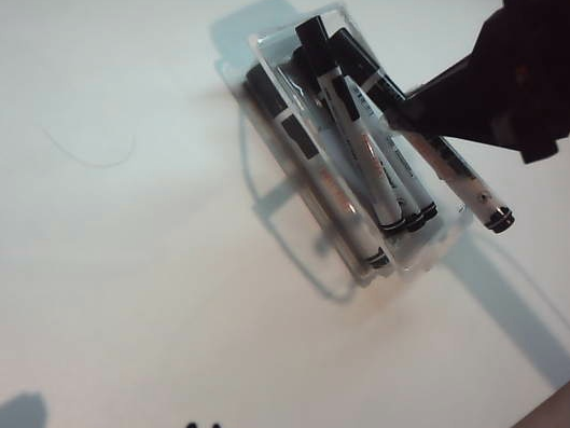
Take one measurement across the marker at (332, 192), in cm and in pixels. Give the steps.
Real size ≈ 14.6 cm
Endpoints: (254, 67), (380, 267)
Apparent size = √((380 − 254)² + (267 − 67)²) = 236 px
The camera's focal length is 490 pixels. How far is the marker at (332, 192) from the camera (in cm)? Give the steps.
Depth = focal length × real size / apparent size = 490 × 14.6 / 236 = 30.3 cm
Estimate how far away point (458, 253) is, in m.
0.376
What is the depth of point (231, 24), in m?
0.316
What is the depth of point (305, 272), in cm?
29.1
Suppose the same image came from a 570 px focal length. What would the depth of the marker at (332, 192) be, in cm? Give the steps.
Depth = focal length × real size / apparent size = 570 × 14.6 / 236 = 35.3 cm
